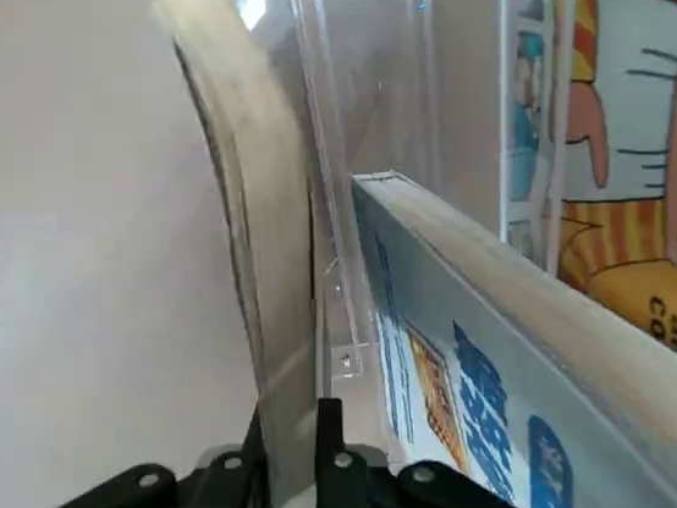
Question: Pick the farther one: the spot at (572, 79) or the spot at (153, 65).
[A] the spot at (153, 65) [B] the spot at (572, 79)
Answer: [A]

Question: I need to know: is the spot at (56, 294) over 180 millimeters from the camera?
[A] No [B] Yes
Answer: [B]

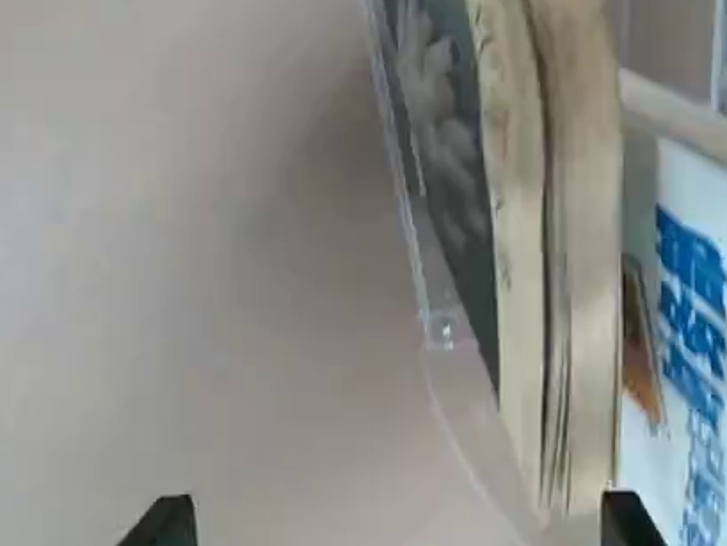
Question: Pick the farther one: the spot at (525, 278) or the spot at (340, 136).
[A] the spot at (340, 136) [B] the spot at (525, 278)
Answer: [A]

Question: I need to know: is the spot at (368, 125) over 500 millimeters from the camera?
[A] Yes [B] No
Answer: [B]

